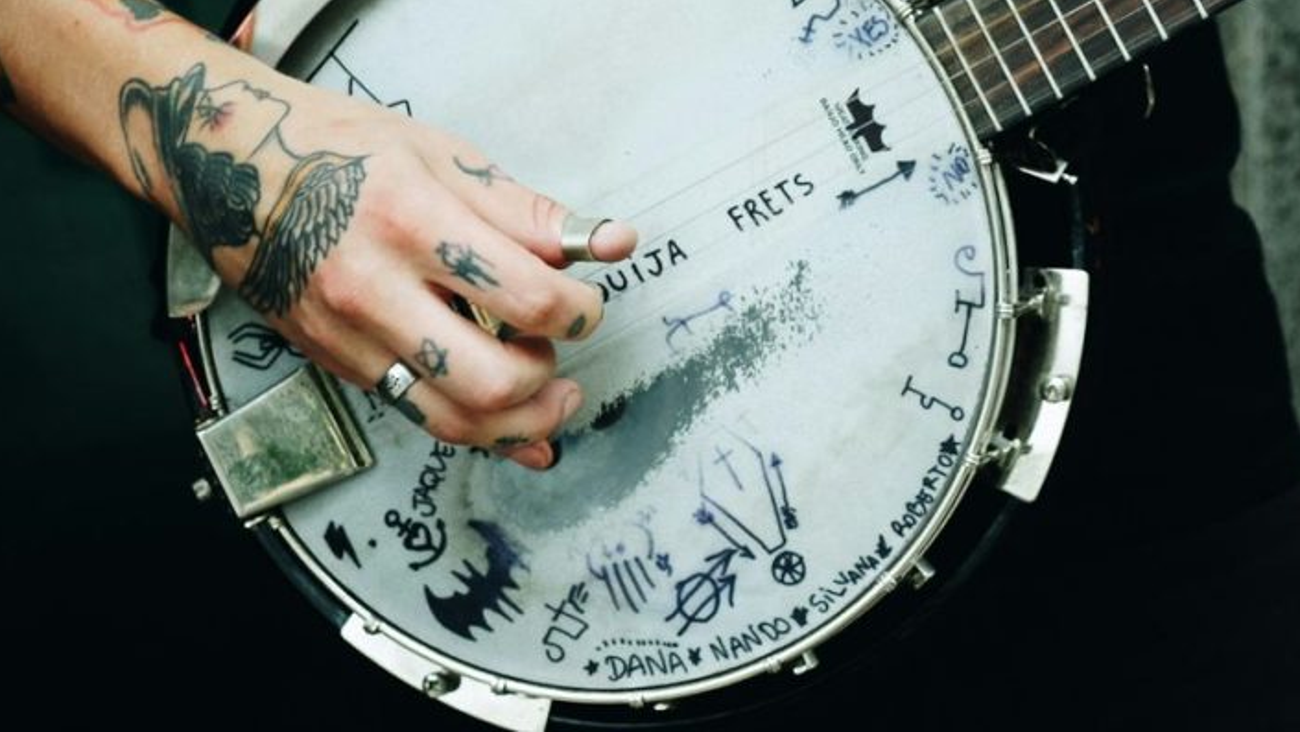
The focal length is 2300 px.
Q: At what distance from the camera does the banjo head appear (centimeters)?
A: 77.1
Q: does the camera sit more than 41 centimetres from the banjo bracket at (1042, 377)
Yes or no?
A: Yes
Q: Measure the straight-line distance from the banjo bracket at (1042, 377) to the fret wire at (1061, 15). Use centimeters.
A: 12.0
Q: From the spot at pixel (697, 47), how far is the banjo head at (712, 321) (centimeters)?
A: 9.2
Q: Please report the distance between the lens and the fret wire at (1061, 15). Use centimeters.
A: 75.9
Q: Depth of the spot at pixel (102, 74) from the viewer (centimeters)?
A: 75.5
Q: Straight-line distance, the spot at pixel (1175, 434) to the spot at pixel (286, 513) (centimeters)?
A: 32.6
